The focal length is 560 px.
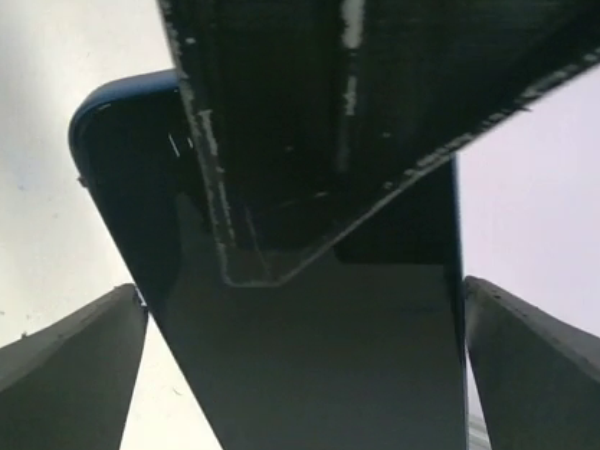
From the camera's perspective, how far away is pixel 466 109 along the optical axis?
0.09 metres

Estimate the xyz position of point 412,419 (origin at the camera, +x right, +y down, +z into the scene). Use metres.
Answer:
(0.031, 0.055, 0.157)

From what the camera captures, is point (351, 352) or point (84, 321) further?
point (351, 352)

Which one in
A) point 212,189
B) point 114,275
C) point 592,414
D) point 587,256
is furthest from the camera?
point 587,256

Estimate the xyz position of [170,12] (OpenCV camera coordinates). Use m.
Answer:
(-0.017, -0.028, 0.075)

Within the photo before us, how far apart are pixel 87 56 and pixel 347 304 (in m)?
0.29

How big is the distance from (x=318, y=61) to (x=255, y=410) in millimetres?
106

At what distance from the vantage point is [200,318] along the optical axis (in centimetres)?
13.8

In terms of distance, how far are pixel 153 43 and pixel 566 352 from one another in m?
0.36

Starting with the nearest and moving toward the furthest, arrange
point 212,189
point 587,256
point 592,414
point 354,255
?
point 592,414, point 212,189, point 354,255, point 587,256

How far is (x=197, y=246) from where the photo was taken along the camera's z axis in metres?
0.13

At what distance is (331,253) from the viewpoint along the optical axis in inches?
4.95

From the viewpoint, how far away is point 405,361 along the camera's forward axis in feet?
0.47

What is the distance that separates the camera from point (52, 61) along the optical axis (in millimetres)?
339

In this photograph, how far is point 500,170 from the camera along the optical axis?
573 mm

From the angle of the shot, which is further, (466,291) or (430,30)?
(466,291)

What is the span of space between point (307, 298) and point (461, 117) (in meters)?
0.06

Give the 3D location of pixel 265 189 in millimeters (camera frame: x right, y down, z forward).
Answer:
(-6, -6, 98)

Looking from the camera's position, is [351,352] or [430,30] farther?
[351,352]

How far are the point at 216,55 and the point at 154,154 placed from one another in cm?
3.9

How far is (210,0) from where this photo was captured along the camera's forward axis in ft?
0.24

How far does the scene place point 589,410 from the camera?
0.08 m
